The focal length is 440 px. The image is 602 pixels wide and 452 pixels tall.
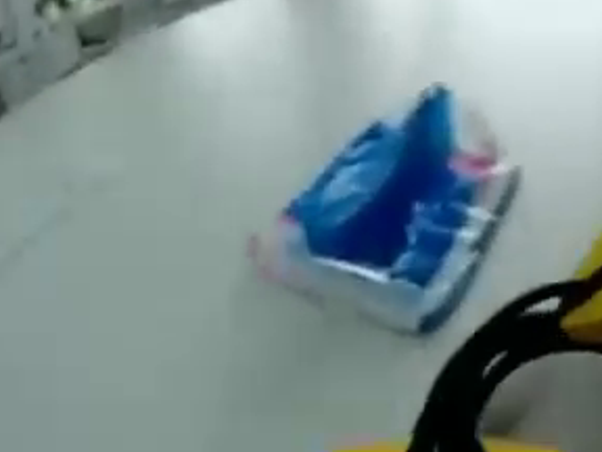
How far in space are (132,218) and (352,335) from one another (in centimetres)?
18.6

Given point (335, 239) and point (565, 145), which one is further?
point (565, 145)

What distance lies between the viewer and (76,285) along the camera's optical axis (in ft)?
0.83

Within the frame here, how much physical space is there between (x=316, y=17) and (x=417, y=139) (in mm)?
506

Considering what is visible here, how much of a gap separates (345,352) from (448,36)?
0.42 m

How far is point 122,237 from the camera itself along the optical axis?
27.9cm

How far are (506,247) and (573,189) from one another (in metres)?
0.07

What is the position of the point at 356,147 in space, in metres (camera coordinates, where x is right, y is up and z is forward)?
(0.033, 0.048, 0.270)

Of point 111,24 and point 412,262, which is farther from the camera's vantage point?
point 111,24

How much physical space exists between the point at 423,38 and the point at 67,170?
40.8cm

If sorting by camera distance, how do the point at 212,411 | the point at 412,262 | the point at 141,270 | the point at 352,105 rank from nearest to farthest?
the point at 212,411 < the point at 412,262 < the point at 141,270 < the point at 352,105

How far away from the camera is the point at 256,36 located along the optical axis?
613 millimetres

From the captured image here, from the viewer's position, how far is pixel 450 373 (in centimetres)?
12.2

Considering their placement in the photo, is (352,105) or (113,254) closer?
(113,254)

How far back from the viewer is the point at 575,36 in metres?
0.43

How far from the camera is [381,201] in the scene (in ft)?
0.64

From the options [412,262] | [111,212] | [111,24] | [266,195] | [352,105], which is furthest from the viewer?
[111,24]

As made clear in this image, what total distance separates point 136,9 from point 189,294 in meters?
2.54

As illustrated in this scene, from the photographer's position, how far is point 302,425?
0.15 m

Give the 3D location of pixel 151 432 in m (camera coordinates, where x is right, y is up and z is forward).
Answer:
(-0.068, -0.081, 0.165)

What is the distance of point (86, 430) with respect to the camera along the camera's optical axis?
0.17 metres

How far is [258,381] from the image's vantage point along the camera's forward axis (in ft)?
0.57

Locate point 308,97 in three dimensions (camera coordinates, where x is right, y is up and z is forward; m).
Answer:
(0.002, 0.112, 0.380)
